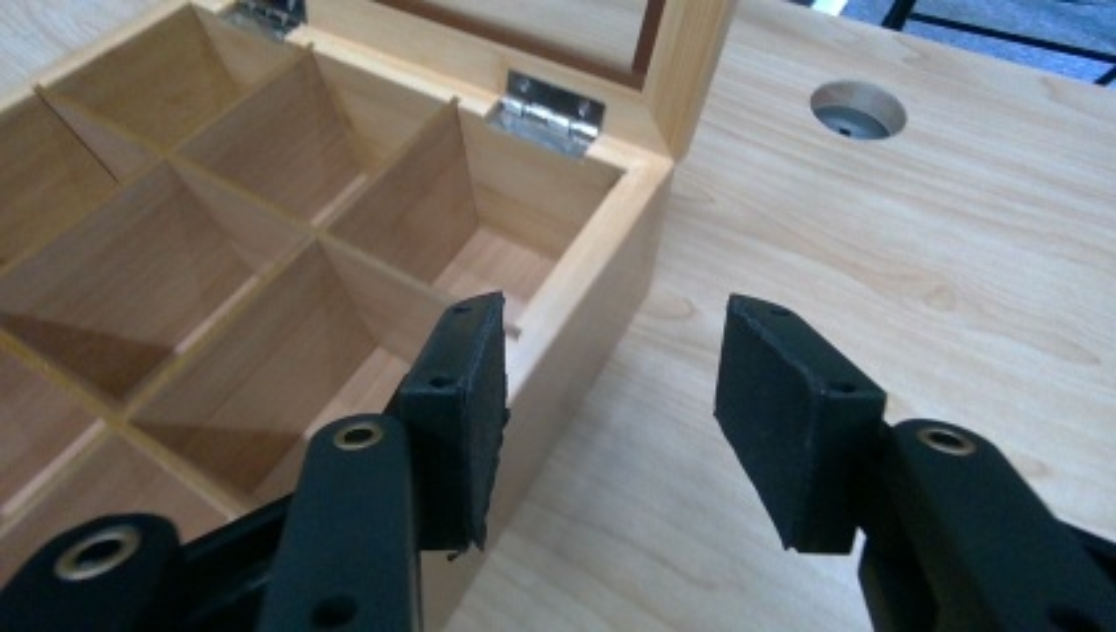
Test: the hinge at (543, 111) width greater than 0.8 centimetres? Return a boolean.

true

